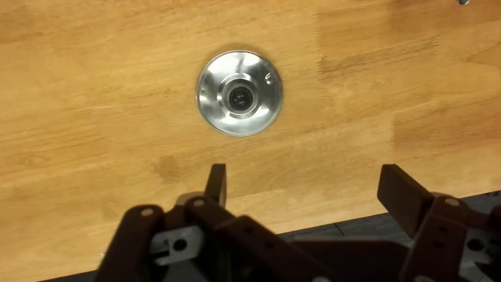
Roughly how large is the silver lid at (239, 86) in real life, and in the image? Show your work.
Physical size: about 9.2 cm
Endpoints: (239, 50), (239, 136)
Size in pixels = 136 - 50 = 86 px
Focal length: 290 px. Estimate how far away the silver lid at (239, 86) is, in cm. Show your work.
Distance from the camera = focal length * physical size / size in pixels = 290 * 9.2 / 86 = 31.0 cm
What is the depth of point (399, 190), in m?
0.14
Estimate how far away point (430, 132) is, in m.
0.35
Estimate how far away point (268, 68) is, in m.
0.30
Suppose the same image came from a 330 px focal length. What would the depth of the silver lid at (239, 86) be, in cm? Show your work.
Distance from the camera = focal length * physical size / size in pixels = 330 * 9.2 / 86 = 35.3 cm
